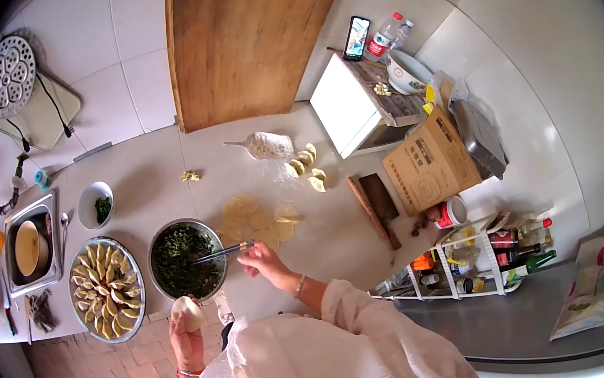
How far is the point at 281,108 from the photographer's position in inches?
33.26

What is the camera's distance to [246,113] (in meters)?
0.799

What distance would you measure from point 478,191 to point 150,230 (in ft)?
3.992

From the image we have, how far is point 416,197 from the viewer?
2.629ft

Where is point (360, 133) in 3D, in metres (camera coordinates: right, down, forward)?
(0.188, -0.180, 0.719)

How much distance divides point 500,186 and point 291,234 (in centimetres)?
83.8

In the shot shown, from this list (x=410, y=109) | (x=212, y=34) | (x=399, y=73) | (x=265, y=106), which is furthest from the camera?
(x=265, y=106)

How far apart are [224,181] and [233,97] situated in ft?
0.912

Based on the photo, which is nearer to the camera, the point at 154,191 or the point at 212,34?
the point at 212,34

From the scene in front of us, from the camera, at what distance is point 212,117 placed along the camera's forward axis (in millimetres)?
746

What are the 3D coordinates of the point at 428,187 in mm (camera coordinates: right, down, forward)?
(448, -11, 739)

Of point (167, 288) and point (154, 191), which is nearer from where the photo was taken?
point (167, 288)

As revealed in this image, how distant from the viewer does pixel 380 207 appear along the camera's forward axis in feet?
2.767

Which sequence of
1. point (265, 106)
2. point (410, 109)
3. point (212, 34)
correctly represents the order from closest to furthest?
1. point (212, 34)
2. point (410, 109)
3. point (265, 106)

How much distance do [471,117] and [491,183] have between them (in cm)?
35.3

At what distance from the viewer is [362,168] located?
89.0 centimetres

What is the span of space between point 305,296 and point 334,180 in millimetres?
459

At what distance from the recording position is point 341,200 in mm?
788

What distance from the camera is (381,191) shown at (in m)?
0.877

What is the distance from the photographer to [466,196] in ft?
2.722

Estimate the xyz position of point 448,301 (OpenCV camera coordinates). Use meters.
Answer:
(0.672, 0.508, 0.814)

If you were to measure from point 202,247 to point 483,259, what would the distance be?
110.9 centimetres

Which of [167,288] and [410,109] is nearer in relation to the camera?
[167,288]
